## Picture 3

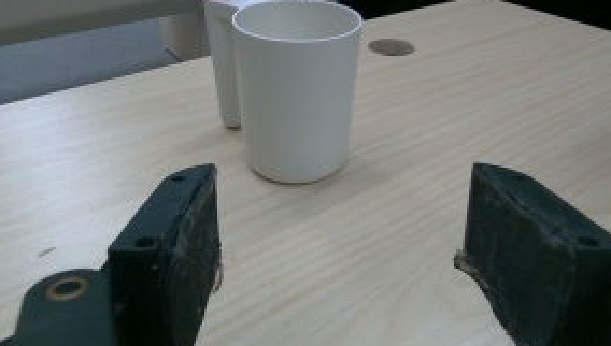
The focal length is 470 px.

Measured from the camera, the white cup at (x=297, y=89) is 9.9 inches away.
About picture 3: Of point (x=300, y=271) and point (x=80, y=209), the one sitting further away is point (x=80, y=209).
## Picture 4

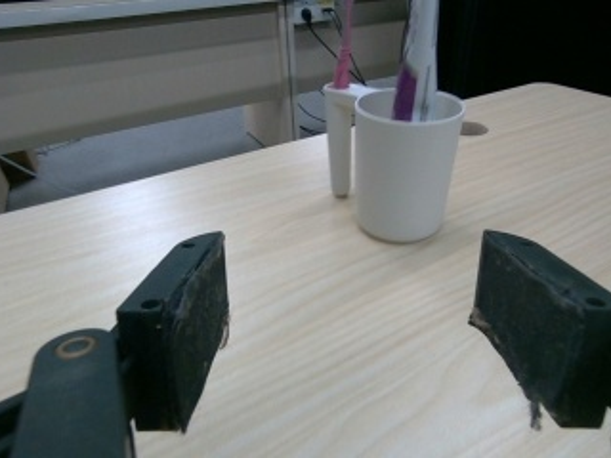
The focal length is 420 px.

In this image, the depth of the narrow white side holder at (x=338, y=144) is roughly 13.5 inches.
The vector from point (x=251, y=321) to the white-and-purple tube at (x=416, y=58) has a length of 7.5 inches.
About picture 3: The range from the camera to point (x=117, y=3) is 58.3 inches.
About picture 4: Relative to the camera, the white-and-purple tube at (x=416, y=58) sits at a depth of 9.8 inches.
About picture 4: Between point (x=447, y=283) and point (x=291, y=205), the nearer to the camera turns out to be point (x=447, y=283).
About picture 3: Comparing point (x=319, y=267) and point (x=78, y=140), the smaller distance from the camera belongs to point (x=319, y=267).
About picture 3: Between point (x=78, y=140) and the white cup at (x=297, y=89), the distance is 7.3 inches.
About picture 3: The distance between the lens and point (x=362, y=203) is 11.2 inches.
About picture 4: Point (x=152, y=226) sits 13.9 inches from the camera.
